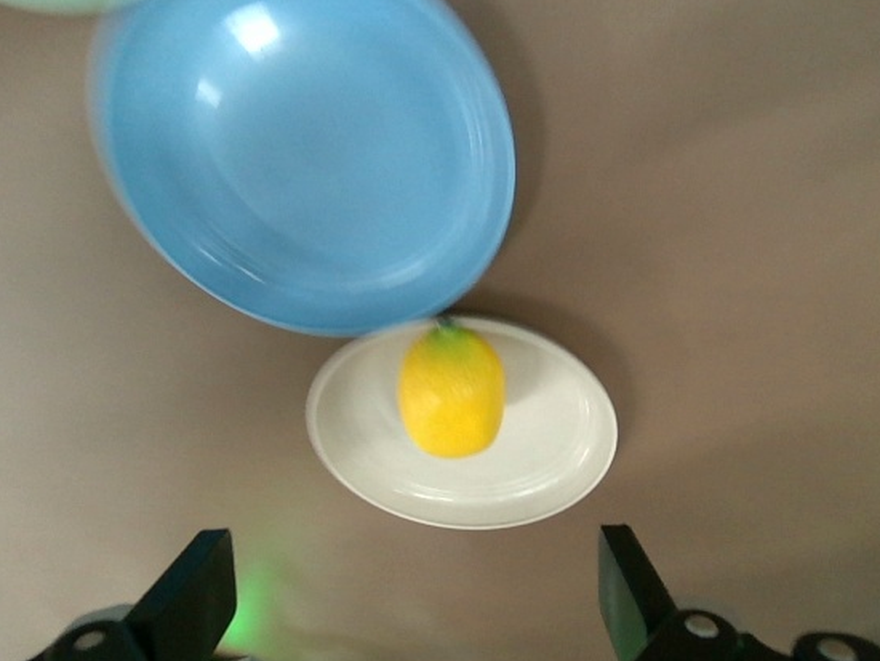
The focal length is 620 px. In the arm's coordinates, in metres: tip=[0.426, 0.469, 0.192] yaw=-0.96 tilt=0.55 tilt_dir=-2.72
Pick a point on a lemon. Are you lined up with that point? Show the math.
Lemon: at (452, 392)
Going straight down, the gripper lands at: (472, 216)
Offset right in the picture ~ -0.007 m
Offset up in the picture ~ -0.083 m
Picture right, in the arm's axes = (cos(yaw), sin(yaw)) = (cos(-0.96), sin(-0.96)) = (0.574, -0.819)
Picture up, in the arm's axes = (-sin(yaw), cos(yaw)) = (0.819, 0.574)
Move = offset right * picture right + offset up * picture up = -0.007 * (0.574, -0.819) + (-0.083) * (0.819, 0.574) = (-0.072, -0.042) m
Target = tip + move = (0.426, 0.469) + (-0.072, -0.042) = (0.354, 0.427) m
Length of the move = sqrt((-0.072)**2 + (-0.042)**2) = 0.083 m
Lined up (within 0.02 m)? 0.083 >= 0.02, so no
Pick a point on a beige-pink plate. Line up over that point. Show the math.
Beige-pink plate: at (560, 445)
Going straight down, the gripper lands at: (472, 216)
Offset right in the picture ~ 0.059 m
Offset up in the picture ~ -0.168 m
Picture right, in the arm's axes = (cos(yaw), sin(yaw)) = (cos(-0.96), sin(-0.96)) = (0.574, -0.819)
Picture up, in the arm's axes = (-sin(yaw), cos(yaw)) = (0.819, 0.574)
Move = offset right * picture right + offset up * picture up = 0.059 * (0.574, -0.819) + (-0.168) * (0.819, 0.574) = (-0.104, -0.145) m
Target = tip + move = (0.426, 0.469) + (-0.104, -0.145) = (0.322, 0.324) m
Length of the move = sqrt((-0.104)**2 + (-0.145)**2) = 0.178 m
Lined up already (within 0.02 m)? 0.178 >= 0.02, so no
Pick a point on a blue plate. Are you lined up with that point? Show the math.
Blue plate: at (304, 133)
Going straight down, the gripper lands at: (472, 216)
Offset right in the picture ~ -0.081 m
Offset up in the picture ~ 0.035 m
Picture right, in the arm's axes = (cos(yaw), sin(yaw)) = (cos(-0.96), sin(-0.96)) = (0.574, -0.819)
Picture up, in the arm's axes = (-sin(yaw), cos(yaw)) = (0.819, 0.574)
Move = offset right * picture right + offset up * picture up = -0.081 * (0.574, -0.819) + 0.035 * (0.819, 0.574) = (-0.018, 0.086) m
Target = tip + move = (0.426, 0.469) + (-0.018, 0.086) = (0.408, 0.555) m
Length of the move = sqrt((-0.018)**2 + 0.086**2) = 0.088 m
Lined up (within 0.02 m)? 0.088 >= 0.02, so no
